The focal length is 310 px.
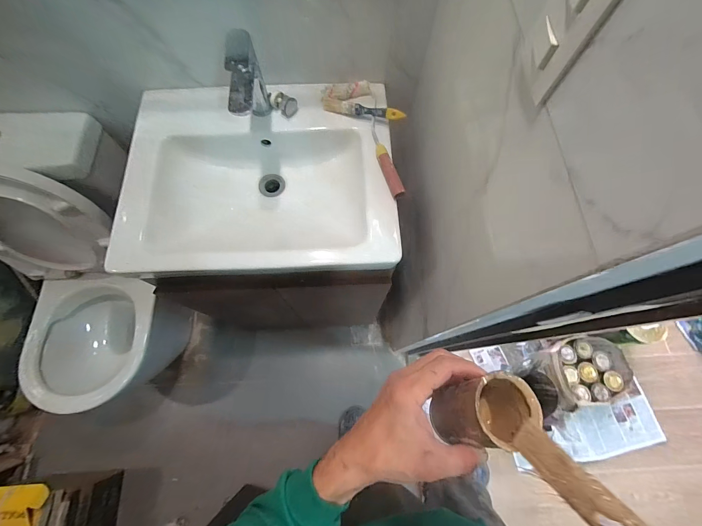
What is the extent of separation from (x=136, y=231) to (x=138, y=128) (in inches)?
9.75

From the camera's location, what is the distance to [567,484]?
19.6 centimetres

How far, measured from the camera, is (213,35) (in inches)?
25.00

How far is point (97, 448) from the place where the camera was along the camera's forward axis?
3.887 feet

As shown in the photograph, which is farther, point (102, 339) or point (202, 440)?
point (202, 440)

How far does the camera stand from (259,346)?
139.2 cm

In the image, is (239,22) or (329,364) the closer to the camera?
(239,22)

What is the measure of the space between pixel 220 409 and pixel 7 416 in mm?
812

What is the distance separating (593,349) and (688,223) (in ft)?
4.607

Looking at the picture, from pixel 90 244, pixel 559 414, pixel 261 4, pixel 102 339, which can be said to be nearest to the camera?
pixel 261 4

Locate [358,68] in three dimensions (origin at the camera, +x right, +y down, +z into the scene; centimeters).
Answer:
(1.8, -43.8, 69.7)

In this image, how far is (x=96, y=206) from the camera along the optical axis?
0.888 meters

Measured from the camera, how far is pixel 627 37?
0.204 m

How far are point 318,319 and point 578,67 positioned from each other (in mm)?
1284

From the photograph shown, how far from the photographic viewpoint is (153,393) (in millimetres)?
1297

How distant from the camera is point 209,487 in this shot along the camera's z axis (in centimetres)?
123.5

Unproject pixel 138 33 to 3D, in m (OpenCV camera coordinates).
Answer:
(-0.423, -0.458, 0.619)

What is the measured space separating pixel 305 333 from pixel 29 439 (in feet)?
3.934

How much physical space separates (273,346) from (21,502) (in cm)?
84.8

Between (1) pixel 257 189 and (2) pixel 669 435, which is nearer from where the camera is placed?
(1) pixel 257 189

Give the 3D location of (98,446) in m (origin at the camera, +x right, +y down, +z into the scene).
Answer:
(-0.968, 0.703, 1.186)

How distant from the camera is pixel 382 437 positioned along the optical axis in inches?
10.10

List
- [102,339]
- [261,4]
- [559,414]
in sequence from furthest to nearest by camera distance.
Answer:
[559,414]
[102,339]
[261,4]
